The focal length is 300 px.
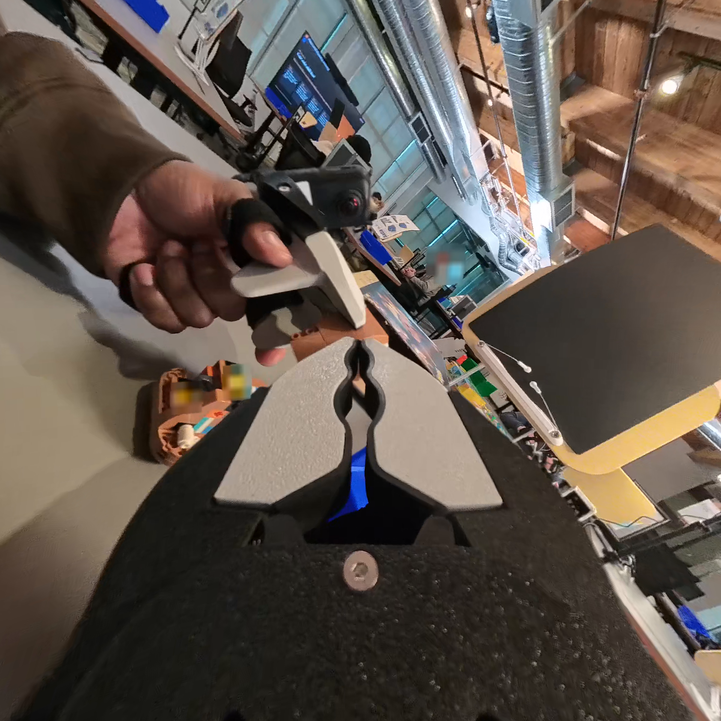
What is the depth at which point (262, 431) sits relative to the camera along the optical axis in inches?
3.14

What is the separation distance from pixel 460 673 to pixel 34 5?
83.66 inches

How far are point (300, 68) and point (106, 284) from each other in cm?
638.6

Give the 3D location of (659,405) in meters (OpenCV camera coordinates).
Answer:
(0.443, 0.067, 0.448)

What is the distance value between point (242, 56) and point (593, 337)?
491.2cm

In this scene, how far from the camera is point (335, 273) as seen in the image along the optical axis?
15.6cm

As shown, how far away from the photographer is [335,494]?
0.07 meters

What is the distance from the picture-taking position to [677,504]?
414.5cm

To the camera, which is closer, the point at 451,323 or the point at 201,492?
the point at 201,492

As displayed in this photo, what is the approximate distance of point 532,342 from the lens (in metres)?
0.54

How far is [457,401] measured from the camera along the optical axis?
3.65 inches

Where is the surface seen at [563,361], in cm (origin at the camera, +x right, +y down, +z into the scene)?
(34.5, 0.1, 51.5)

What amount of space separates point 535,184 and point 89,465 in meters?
4.80

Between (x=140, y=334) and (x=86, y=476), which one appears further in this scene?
(x=140, y=334)

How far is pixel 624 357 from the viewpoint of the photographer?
48.9 cm

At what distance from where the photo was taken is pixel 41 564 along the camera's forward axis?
0.387ft

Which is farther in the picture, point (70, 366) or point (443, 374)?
point (443, 374)

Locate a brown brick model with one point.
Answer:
(187,406)
